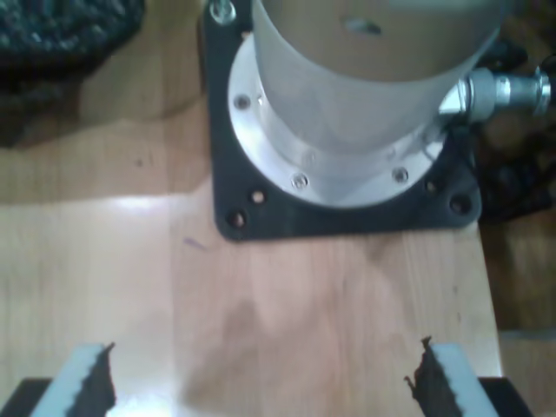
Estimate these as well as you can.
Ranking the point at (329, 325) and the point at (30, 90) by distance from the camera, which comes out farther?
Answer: the point at (329, 325)
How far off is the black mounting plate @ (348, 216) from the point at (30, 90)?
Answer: roughly 169 mm
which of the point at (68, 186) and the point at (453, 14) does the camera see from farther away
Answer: the point at (68, 186)
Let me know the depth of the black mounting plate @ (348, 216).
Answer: roughly 294 mm
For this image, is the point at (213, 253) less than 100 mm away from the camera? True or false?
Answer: false
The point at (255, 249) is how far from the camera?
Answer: roughly 291 mm
